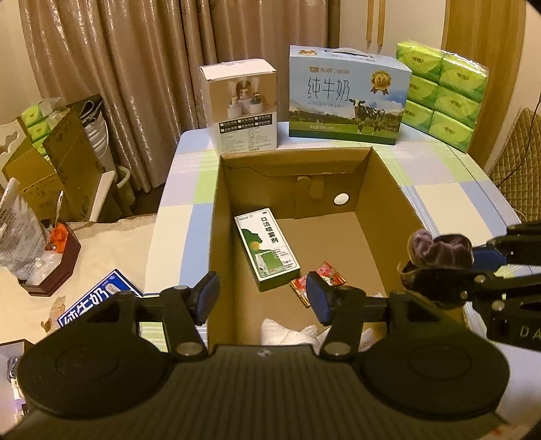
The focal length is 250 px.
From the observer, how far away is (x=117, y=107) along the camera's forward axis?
1163 mm

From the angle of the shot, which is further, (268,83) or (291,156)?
(268,83)

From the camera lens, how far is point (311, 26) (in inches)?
42.37

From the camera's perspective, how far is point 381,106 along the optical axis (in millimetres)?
489

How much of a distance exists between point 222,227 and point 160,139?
139.8cm

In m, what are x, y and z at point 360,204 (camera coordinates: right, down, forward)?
(0.154, -0.017, 0.381)

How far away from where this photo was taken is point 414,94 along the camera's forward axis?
557mm

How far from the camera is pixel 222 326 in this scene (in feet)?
0.707

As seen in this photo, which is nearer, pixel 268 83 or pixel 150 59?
pixel 268 83

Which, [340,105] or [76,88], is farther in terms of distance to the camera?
[76,88]

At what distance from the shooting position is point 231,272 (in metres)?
0.324

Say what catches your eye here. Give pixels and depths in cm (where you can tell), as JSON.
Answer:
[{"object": "blue milk carton", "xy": [348, 98], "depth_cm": 49.1}, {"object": "white product box", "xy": [241, 105], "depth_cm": 44.7}, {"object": "red snack packet", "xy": [328, 272]}, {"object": "table", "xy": [439, 190], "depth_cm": 44.6}, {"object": "green-and-white spray carton", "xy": [266, 249], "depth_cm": 33.3}, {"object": "open cardboard box", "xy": [382, 217], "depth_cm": 31.5}]

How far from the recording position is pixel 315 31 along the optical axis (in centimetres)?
109.3

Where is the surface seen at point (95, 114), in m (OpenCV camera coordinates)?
(-0.856, -0.512, 1.000)

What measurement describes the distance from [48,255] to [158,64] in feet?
3.556

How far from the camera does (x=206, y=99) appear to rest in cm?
44.8

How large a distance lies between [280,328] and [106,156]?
4.530 feet

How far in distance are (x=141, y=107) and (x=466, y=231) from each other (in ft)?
5.121
